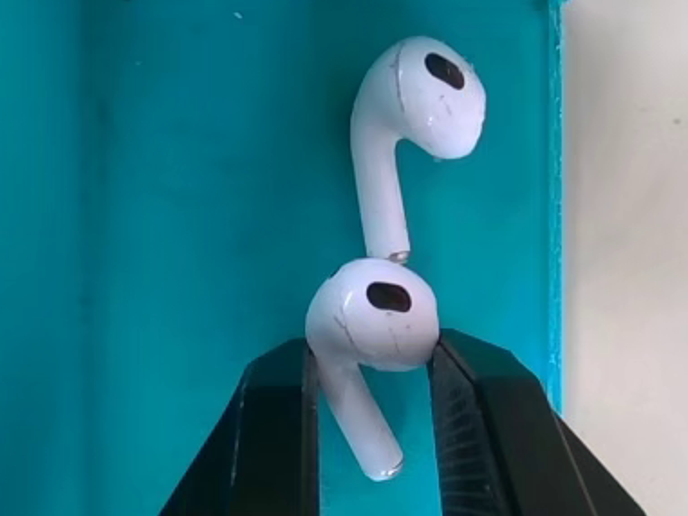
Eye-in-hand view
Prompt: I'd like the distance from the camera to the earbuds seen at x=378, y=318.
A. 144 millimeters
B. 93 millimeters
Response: B. 93 millimeters

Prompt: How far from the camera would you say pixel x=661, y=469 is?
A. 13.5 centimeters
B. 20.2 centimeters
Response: A. 13.5 centimeters

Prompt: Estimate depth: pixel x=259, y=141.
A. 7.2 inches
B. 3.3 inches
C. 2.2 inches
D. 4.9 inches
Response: D. 4.9 inches

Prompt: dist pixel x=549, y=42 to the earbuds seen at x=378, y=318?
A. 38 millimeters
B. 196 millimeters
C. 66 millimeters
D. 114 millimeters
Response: C. 66 millimeters

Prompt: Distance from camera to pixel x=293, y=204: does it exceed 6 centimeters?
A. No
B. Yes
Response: B. Yes

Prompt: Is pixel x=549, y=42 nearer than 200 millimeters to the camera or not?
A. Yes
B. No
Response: A. Yes

